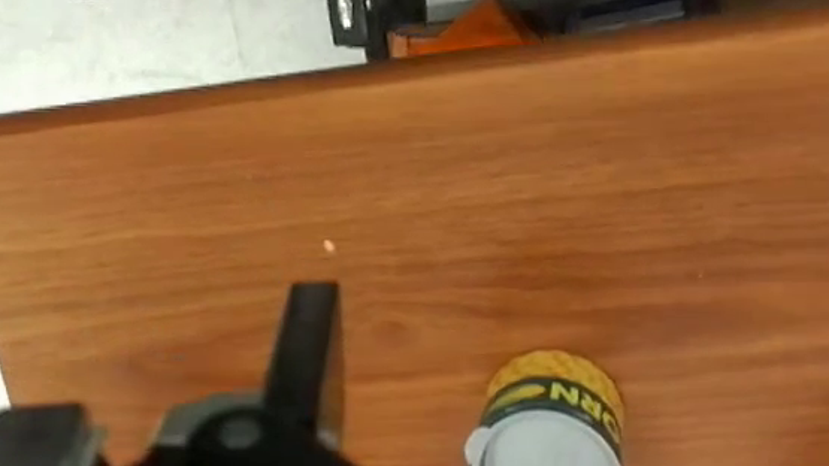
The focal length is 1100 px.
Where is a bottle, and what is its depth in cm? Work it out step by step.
Location: (554, 387)
Opposite edges: (465, 460), (623, 450)
Apparent span = sqrt((623 - 465)**2 + (460 - 450)**2) = 158 px
True span ~ 6.7 cm
Depth = focal length * true span / apparent span = 1100 * 6.7 / 158 = 46.6 cm
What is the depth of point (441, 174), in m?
0.49
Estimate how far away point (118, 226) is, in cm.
52.5
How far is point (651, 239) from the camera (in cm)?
47.9
